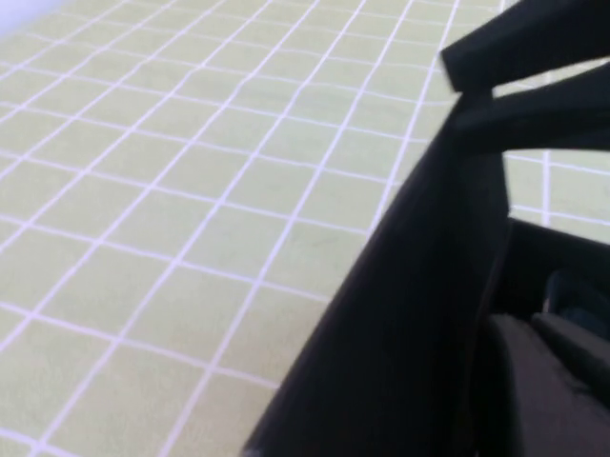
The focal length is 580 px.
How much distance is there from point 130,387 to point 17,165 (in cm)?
16.9

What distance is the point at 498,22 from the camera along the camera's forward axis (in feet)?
0.490

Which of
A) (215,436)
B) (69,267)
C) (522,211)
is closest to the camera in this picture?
(215,436)

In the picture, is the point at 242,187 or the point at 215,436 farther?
the point at 242,187

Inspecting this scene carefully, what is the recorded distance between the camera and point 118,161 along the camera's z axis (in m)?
0.322

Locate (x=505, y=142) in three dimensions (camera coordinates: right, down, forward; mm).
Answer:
(53, -26, 150)

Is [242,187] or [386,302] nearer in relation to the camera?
[386,302]

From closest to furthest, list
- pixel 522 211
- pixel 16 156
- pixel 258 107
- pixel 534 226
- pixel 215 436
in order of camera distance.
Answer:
pixel 215 436 → pixel 534 226 → pixel 522 211 → pixel 16 156 → pixel 258 107

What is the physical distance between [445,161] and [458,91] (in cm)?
3.0

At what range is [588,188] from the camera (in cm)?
31.3

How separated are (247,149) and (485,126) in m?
0.205

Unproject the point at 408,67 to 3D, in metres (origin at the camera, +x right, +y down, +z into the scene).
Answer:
(0.077, -0.127, 0.422)

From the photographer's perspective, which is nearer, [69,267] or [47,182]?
[69,267]

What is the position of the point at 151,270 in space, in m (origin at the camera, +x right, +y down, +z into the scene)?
(-0.067, 0.013, 0.256)

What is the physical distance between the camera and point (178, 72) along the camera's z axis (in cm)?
40.7

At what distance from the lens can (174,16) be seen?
48.6 centimetres

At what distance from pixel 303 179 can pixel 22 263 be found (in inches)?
5.63

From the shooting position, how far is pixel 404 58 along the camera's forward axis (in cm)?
43.3

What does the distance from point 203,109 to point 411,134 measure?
0.430 feet

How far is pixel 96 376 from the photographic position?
8.39 inches

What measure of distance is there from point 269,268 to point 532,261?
109 millimetres

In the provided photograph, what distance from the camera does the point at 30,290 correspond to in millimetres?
245

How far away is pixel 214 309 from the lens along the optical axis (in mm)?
239
